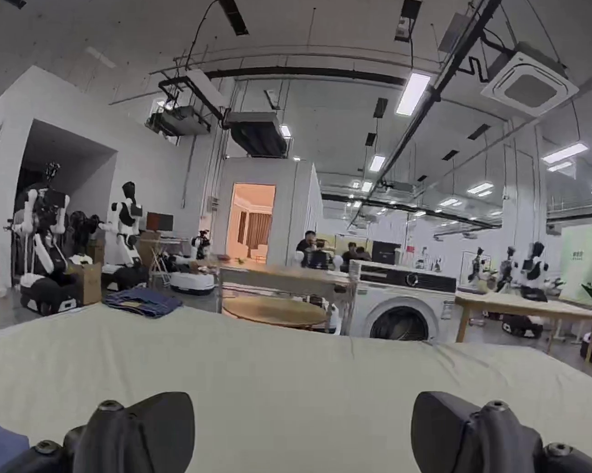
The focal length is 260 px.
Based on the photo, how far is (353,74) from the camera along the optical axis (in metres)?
3.502

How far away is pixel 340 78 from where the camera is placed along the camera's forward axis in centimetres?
575.0

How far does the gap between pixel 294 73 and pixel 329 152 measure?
527.1 centimetres

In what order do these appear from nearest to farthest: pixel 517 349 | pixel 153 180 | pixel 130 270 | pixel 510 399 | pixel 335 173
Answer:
pixel 510 399 < pixel 517 349 < pixel 130 270 < pixel 153 180 < pixel 335 173

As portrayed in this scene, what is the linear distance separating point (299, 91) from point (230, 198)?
350.0 cm

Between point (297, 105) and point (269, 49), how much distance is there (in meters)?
3.259

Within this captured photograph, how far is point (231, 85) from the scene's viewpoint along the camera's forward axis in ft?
18.883

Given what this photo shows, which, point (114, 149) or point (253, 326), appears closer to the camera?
point (253, 326)

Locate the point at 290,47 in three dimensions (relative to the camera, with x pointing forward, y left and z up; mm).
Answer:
(3894, 103, 3397)

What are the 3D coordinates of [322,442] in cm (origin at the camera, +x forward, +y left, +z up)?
(32.3, -4.2, -32.5)

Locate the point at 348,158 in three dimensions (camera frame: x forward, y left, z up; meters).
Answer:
(8.733, -1.785, 2.735)

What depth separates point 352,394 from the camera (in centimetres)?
48.8

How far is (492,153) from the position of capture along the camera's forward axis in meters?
6.184

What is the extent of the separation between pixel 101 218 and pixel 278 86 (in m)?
5.327

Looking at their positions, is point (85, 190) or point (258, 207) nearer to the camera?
point (85, 190)

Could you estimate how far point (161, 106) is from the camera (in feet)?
16.187

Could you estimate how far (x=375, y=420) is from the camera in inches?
15.32

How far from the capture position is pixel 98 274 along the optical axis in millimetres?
2463

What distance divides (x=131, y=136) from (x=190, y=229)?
2538mm

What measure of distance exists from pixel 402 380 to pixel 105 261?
5.121 m

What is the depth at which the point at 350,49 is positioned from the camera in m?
3.679

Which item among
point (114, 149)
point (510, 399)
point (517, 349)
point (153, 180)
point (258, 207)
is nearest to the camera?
point (510, 399)

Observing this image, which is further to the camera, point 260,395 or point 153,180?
point 153,180
